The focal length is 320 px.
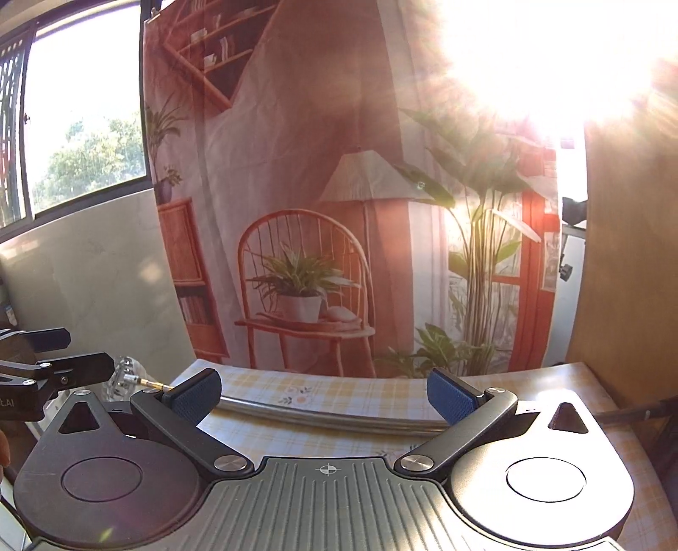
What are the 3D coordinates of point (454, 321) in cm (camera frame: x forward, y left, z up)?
(78.4, -33.8, -6.7)

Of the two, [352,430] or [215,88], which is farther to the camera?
[215,88]

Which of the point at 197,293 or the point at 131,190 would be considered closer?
the point at 197,293

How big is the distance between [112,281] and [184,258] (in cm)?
48.2

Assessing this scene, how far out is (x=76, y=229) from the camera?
3.431 feet

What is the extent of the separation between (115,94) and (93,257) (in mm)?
848

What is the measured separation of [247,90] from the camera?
0.728 m

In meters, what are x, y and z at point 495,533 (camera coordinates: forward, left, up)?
(0.036, -0.028, -0.039)

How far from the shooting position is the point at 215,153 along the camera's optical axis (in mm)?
837

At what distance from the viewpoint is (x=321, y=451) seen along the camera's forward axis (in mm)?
451

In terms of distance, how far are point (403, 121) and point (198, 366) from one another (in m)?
0.770

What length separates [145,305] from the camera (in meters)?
1.262

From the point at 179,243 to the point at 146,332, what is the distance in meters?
0.548

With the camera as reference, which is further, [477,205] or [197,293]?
[197,293]

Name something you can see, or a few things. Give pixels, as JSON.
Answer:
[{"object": "clear disc", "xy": [118, 378]}]

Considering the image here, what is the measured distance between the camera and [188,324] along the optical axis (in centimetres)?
113.6

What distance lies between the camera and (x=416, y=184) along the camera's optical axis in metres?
0.689

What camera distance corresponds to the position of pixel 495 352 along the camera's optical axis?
755 mm
